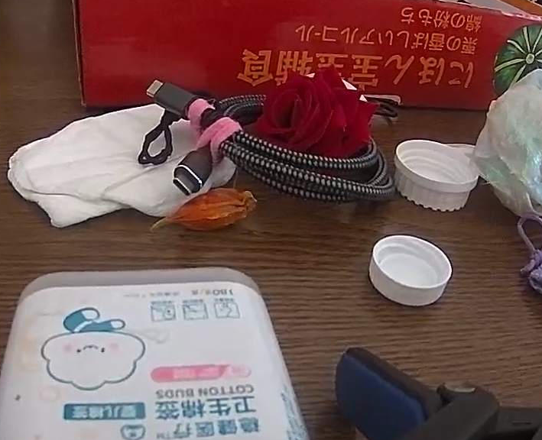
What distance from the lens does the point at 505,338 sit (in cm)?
18.9

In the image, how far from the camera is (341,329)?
0.185 m

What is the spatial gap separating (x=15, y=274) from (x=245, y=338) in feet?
0.354

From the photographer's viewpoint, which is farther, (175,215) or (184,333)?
(175,215)

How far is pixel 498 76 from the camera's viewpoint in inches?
13.89

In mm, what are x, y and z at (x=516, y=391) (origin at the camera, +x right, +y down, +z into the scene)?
(82, 55, 169)

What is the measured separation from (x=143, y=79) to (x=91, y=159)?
81mm

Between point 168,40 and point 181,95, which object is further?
point 168,40

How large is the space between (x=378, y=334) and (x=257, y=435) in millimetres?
96

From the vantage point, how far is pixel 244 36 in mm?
295

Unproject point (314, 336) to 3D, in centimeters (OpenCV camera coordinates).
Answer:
(1.5, 3.7, 18.1)

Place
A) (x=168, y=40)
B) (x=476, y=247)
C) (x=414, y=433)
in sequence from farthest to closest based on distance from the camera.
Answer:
(x=168, y=40) > (x=476, y=247) > (x=414, y=433)

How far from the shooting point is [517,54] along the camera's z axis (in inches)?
13.63

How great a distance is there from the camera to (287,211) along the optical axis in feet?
0.781

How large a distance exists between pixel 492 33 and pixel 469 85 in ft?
0.124

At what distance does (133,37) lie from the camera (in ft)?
0.918

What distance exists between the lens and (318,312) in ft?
0.624

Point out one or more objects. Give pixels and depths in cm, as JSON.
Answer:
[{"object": "red rose", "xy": [313, 117], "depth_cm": 23.8}, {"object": "smooth white bottle cap", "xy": [410, 270], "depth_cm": 20.0}, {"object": "white cloth", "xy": [99, 170], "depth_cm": 22.8}]
